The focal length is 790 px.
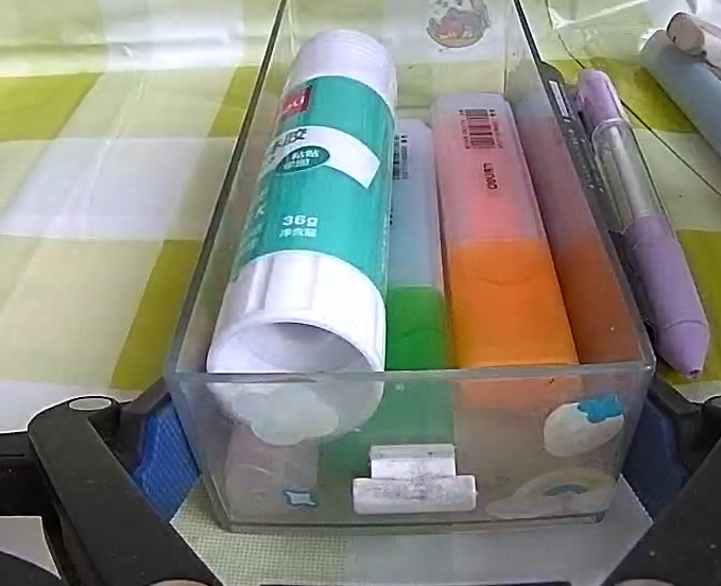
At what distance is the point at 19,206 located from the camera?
0.226 metres

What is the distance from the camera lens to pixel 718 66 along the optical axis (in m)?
0.244

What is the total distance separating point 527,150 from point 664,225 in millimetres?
41

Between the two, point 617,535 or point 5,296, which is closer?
point 617,535

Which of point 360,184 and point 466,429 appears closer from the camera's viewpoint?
point 466,429

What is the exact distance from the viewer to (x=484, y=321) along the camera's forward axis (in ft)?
0.511

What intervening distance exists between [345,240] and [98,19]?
204 millimetres

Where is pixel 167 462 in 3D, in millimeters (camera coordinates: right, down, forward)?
(-30, 27, 120)

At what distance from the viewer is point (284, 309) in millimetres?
122

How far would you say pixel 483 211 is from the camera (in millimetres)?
183

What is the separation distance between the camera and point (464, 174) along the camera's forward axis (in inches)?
7.72

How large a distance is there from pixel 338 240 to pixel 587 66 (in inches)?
7.21

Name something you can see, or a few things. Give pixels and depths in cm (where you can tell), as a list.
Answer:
- lilac pen (644, 231): 18.9 cm
- clear tray (407, 484)
- green highlighter (411, 317): 15.6 cm
- glue stick (316, 210): 14.0 cm

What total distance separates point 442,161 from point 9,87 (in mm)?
191

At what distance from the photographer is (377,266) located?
0.139 m

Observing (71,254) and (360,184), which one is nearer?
(360,184)

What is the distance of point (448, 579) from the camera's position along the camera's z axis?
13.2 cm

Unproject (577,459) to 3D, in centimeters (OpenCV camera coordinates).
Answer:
(3.5, 2.8, 12.6)
